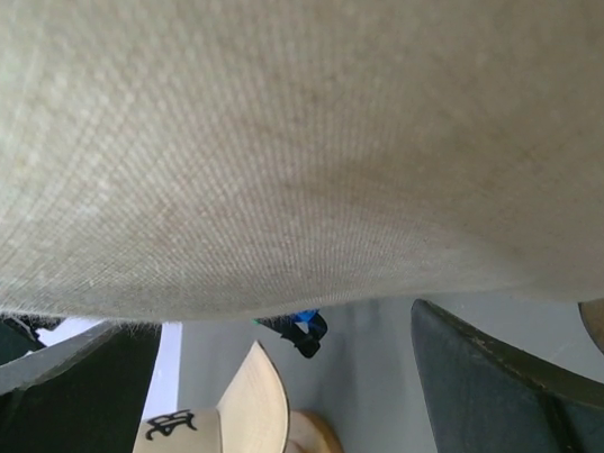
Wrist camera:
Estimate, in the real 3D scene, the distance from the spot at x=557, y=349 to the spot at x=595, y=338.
3.6 centimeters

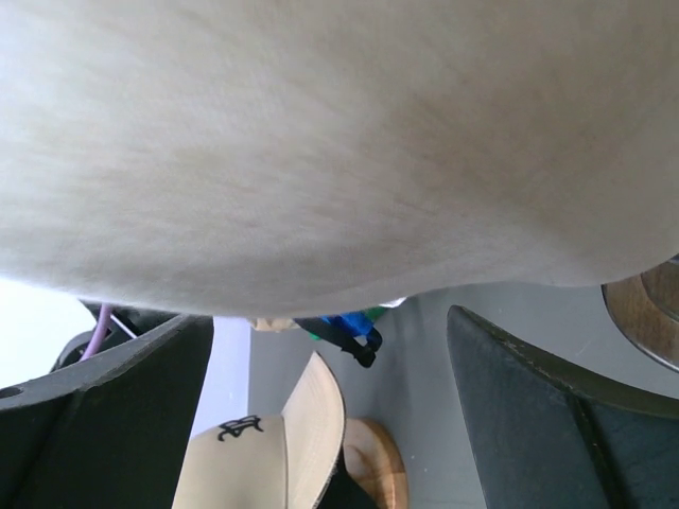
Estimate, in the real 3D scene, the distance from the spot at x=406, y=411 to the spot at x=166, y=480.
40.4 centimeters

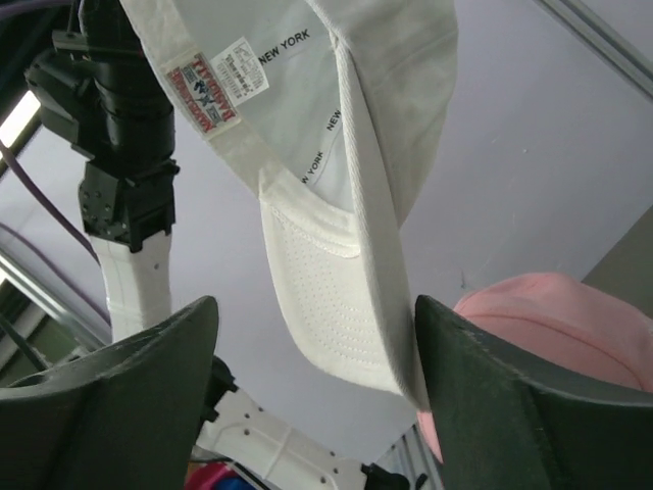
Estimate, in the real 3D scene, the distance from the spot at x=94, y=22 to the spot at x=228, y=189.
51.8 centimeters

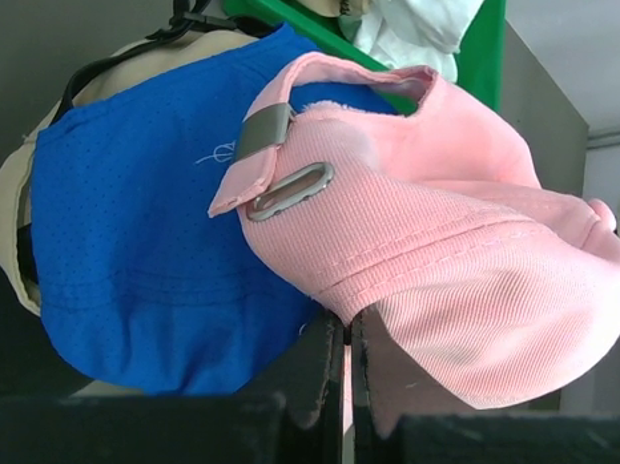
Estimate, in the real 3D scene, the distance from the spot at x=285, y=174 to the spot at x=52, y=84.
30.5 centimeters

